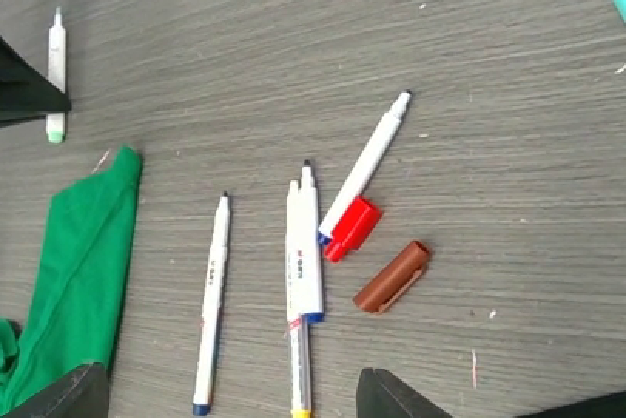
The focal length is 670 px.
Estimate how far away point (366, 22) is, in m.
0.339
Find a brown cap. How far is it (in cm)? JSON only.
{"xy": [401, 272], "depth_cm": 30.5}
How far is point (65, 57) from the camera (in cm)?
52.4
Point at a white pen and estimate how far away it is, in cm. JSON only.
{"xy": [210, 310], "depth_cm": 38.8}
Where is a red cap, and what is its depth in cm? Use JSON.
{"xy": [361, 218], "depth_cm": 32.0}
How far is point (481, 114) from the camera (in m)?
0.294
